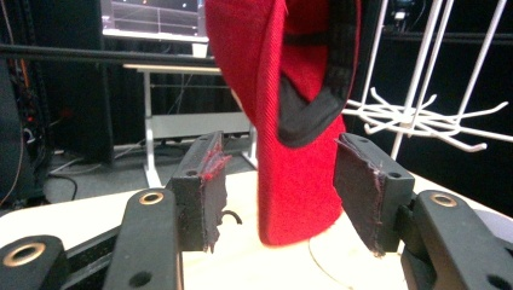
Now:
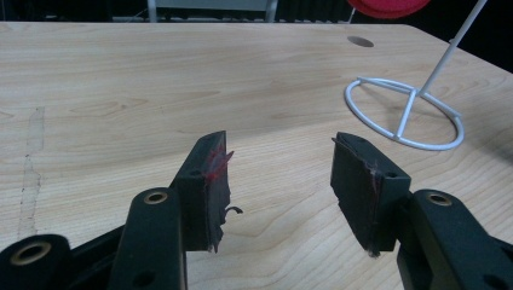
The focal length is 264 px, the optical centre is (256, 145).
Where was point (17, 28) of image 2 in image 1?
[42, 213]
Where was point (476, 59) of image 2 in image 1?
[422, 182]
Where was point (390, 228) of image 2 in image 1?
on the gripper
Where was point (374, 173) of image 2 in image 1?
on the gripper
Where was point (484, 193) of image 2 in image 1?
out of view
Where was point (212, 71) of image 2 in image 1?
hidden
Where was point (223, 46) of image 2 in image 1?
hidden
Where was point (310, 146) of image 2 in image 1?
out of view
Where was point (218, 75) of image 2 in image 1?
hidden
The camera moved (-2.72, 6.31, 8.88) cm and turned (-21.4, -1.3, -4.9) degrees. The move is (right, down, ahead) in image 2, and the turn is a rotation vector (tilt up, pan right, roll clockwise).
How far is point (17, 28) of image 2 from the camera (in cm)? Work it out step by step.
Match in image 1: (42, 213)
Lens distortion: small
With the camera's turn undone = (42, 213) rotated by (21.4, 1.3, 4.9) degrees = (54, 95)
Disparity in y = 95 - 28 = 67 px
Pixels from centre = 95 - 145 = -50 px
Depth = (focal length * move down - pixels from centre * move ahead) / disparity = (264 * 6.31 - (-50) * 8.88) / 67 = (1665.84 - (-444)) / 67 = 2109.84 / 67 = 31.5 cm
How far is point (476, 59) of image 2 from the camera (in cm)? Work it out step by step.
Match in image 1: (422, 182)
Lens distortion: small
With the camera's turn undone = (422, 182) rotated by (21.4, 1.3, 4.9) degrees = (432, 97)
Disparity in x = 432 - 476 = -44 px
Pixels from centre = 432 - 256 = 176 px
Depth = (focal length * move right - pixels from centre * move ahead) / disparity = (264 * (-2.72) - 176 * 8.88) / (-44) = (-718.08 - 1562.88) / (-44) = -2280.96 / (-44) = 51.8 cm
